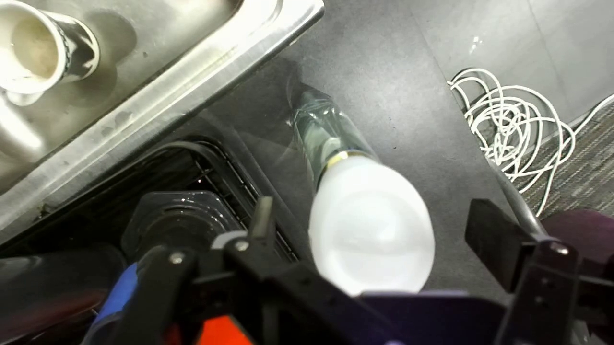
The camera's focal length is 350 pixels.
Need depth of the point at (403,79) from the camera.
a. 33.4 cm
b. 16.8 cm
Answer: a
At what distance from the camera does the point at (535,317) appear?
a. 7.7 cm
b. 4.4 cm
c. 13.4 cm
Answer: a
Please determine how far apart the point at (535,317) and the point at (523,205) are.
a. 48.9 cm
b. 103.1 cm
Answer: a
Estimate, in the real 3D scene, the distance from the point at (596,156) to the point at (403,79).
a. 55.7 cm
b. 91.6 cm
c. 150.8 cm
d. 248.2 cm
Answer: c
